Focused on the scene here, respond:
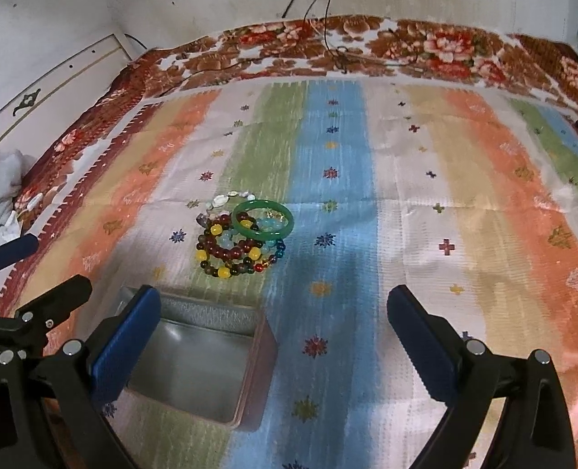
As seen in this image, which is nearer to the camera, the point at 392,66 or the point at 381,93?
the point at 381,93

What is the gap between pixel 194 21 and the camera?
85.9 centimetres

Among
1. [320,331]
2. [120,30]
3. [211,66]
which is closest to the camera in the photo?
[320,331]

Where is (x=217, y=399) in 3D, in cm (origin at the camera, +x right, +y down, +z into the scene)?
(-6.1, 14.8, 21.1)

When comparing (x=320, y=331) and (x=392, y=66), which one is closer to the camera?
(x=320, y=331)

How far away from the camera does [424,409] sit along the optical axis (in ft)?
0.585

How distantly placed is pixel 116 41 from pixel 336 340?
1417 mm

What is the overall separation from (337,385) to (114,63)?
4.477 ft

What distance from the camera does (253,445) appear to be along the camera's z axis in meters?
0.181

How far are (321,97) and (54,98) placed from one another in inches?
37.85

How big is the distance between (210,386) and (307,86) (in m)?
0.606

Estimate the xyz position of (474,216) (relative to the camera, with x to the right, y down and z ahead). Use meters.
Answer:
(0.236, -0.017, 0.295)

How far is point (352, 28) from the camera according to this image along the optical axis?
727 millimetres

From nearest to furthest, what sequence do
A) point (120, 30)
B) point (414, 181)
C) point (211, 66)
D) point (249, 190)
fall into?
point (414, 181) < point (249, 190) < point (211, 66) < point (120, 30)

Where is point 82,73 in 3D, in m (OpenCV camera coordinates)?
(-0.830, -0.633, 0.740)

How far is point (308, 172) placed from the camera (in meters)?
0.385

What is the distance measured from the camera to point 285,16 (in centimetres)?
81.2

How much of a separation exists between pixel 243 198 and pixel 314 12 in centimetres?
88.1

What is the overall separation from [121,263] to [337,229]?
0.280 m

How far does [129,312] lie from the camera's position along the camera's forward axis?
8.4 cm

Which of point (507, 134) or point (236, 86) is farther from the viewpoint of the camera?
point (236, 86)

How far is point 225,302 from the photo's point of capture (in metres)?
0.282

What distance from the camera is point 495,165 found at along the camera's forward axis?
0.339 m
